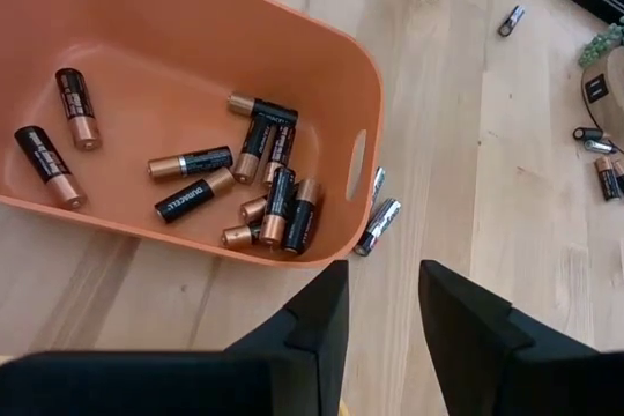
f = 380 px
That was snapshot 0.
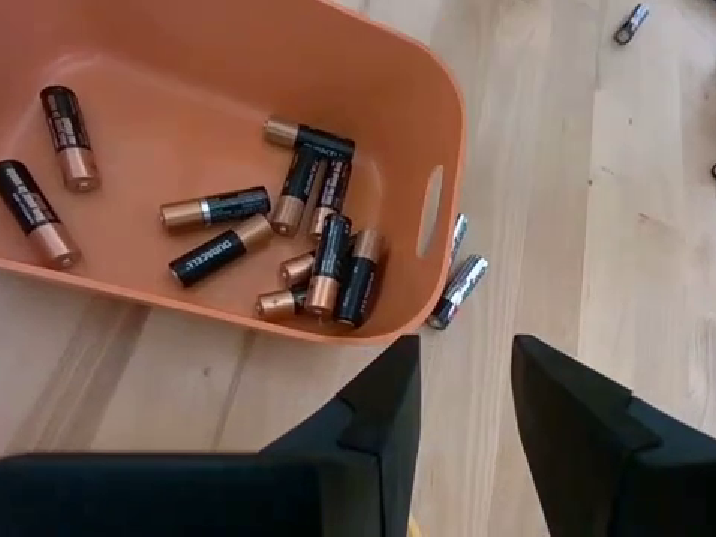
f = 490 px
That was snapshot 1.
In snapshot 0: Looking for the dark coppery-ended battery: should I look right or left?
Left

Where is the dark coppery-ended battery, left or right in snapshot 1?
Left

